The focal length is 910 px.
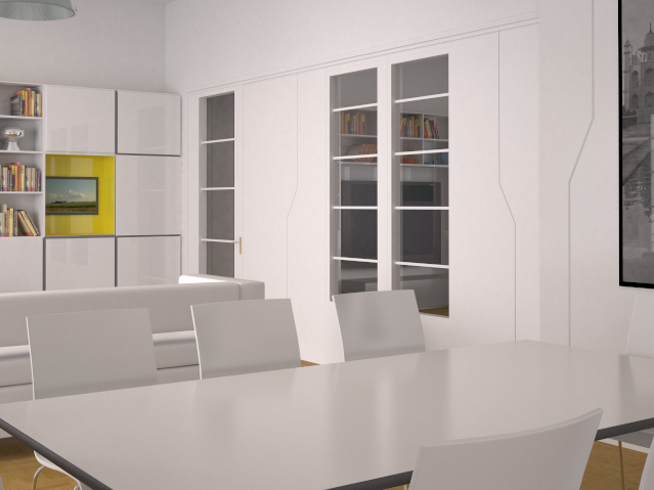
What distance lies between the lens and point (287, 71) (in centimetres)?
780

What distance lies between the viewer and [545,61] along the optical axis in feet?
17.8

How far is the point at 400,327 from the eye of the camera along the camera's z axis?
4185 mm

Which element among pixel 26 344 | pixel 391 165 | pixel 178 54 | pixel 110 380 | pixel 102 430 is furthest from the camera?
pixel 178 54

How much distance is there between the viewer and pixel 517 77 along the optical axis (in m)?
5.81

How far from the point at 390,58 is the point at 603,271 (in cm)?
247

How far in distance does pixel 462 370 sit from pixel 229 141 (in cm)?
662

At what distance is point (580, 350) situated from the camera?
384cm

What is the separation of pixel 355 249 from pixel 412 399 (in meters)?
4.41

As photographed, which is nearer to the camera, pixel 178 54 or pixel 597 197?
pixel 597 197

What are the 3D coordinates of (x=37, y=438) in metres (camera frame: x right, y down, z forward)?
(-0.75, 0.50, 2.33)

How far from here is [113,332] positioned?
11.1 feet

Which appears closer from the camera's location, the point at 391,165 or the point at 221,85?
the point at 391,165

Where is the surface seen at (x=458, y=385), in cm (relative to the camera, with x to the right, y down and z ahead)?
(43, 46, 308)

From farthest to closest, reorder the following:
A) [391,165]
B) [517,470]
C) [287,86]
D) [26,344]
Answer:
[287,86] → [391,165] → [26,344] → [517,470]

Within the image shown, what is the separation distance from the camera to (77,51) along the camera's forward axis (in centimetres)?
908

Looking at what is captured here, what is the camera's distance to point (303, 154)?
7693 mm

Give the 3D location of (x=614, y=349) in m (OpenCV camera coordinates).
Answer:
(1.58, 0.57, 5.13)

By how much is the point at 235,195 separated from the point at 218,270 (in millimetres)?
1279

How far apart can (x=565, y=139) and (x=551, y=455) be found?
12.8ft

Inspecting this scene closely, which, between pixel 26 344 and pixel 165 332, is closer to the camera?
pixel 26 344

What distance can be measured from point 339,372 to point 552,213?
2.59m

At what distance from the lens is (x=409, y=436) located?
2.40 meters
